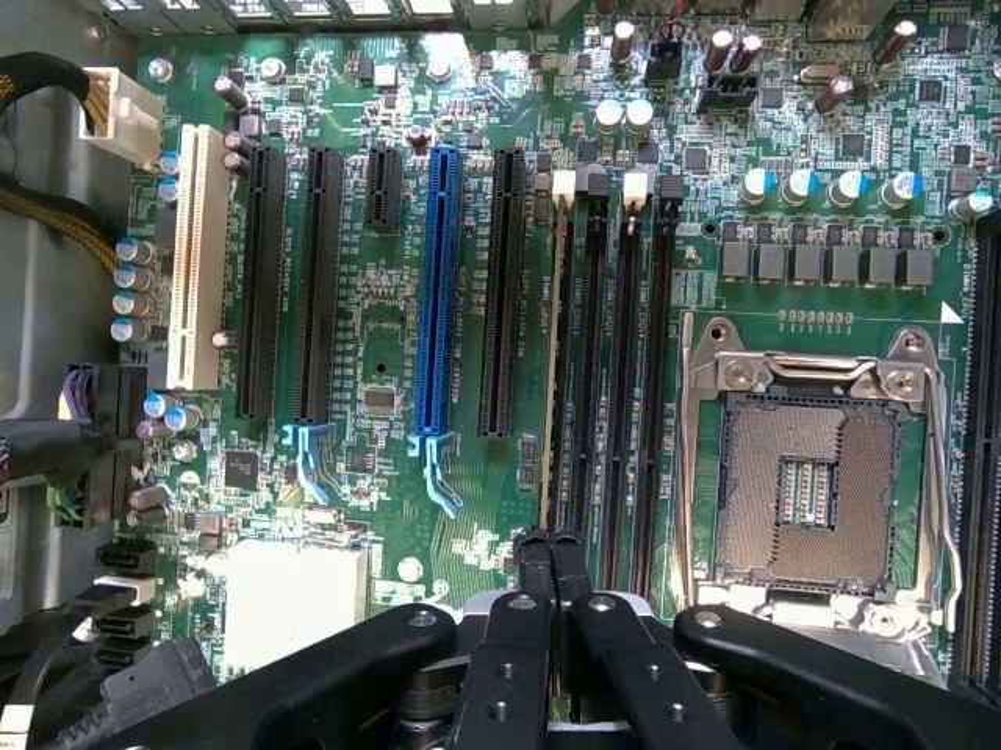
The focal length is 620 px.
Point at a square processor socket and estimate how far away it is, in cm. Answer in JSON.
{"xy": [807, 461], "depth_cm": 18.4}
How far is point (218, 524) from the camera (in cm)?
20.8
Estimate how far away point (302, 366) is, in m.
0.200
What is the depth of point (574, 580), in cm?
13.1
